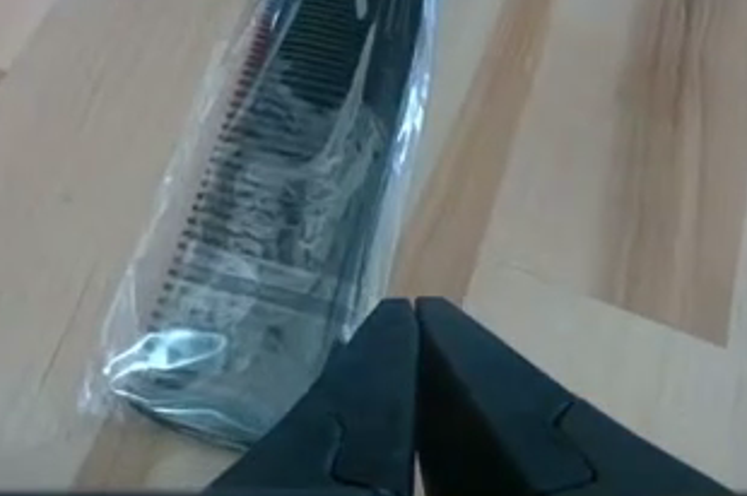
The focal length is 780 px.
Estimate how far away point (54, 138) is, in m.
0.130
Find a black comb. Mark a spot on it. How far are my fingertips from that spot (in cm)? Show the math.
Where the fingertips would meet: pixel (424, 333), depth ≈ 11.0 cm
Black comb: pixel (259, 306), depth ≈ 12.1 cm
Ahead = object depth - fingertip depth = 12.1 - 11.0 = 1.1 cm
Right of the fingertips ≈ -2.4 cm
Down from the fingertips ≈ -0.2 cm
Total distance = sqrt(ahead^2 + right^2 + down^2) = sqrt(1.1^2 + (-2.4)^2 + (-0.2)^2) = 2.6 cm
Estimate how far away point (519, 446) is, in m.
0.064
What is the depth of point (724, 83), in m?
0.153
